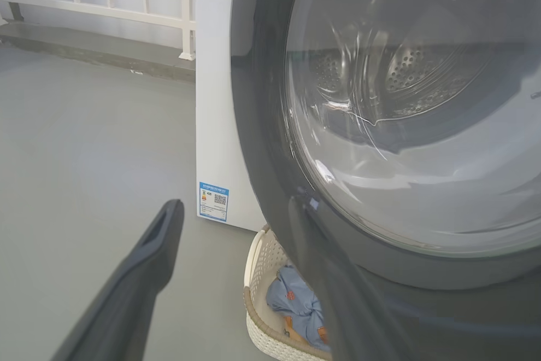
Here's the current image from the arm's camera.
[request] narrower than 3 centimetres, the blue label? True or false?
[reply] false
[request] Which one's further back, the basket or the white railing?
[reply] the white railing
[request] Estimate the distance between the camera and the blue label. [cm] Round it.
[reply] 60 centimetres
